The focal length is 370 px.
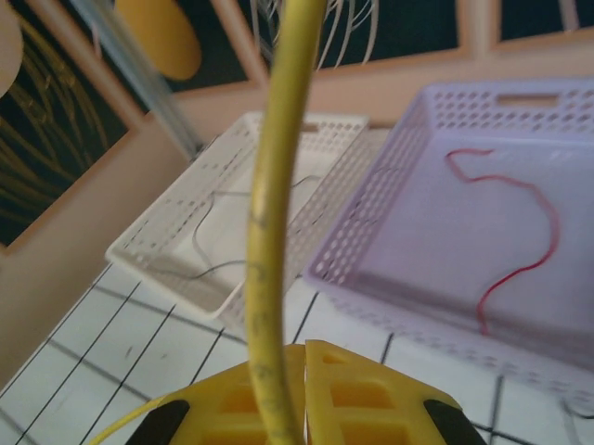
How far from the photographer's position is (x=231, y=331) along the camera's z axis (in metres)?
0.439

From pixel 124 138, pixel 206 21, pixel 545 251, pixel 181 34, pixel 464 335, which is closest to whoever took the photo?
pixel 464 335

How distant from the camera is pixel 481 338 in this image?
0.849 ft

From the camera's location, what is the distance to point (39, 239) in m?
0.615

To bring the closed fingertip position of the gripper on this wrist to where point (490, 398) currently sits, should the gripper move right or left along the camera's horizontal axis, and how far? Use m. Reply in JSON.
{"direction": "right", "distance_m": 0.159}

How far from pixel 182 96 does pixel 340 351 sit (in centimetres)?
78.4

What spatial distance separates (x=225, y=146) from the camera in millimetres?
627

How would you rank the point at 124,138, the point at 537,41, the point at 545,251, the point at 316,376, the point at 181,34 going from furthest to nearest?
the point at 124,138 > the point at 181,34 > the point at 537,41 > the point at 545,251 > the point at 316,376

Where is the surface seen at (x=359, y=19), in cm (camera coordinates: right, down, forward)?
(8.5, -28.0, 49.2)

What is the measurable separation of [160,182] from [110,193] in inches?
4.57

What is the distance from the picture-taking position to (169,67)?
0.711 metres

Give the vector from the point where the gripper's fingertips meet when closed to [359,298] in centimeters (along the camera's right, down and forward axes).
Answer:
(5.2, 2.8, 22.3)

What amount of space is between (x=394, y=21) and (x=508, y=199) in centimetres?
27.0

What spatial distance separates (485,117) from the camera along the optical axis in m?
0.475

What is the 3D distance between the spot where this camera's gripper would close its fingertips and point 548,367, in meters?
0.218

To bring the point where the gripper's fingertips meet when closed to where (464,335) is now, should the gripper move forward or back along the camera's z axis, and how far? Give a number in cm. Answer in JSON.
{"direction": "forward", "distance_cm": 17.1}

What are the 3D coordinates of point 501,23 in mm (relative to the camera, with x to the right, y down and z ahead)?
(242, -239, 428)

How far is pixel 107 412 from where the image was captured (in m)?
0.435

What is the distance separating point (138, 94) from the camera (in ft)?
2.445

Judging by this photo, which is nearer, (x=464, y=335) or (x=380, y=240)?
(x=464, y=335)

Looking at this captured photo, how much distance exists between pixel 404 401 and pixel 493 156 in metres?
0.488

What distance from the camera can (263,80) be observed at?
64.2 cm

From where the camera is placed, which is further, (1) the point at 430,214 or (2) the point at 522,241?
(1) the point at 430,214

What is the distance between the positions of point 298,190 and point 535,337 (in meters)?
0.361

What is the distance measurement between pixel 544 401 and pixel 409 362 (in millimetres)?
107

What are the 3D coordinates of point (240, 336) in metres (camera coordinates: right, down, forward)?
(-0.065, 0.130, 0.429)

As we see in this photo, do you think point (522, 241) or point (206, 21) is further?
point (206, 21)
